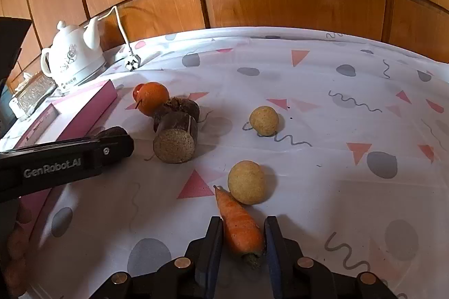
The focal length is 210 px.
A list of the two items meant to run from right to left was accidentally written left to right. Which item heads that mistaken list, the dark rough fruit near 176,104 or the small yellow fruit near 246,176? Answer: The dark rough fruit
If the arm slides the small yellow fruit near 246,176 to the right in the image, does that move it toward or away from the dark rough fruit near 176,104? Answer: Away from
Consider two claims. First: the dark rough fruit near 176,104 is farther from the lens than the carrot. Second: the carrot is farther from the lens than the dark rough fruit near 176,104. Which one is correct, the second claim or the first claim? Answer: The first claim
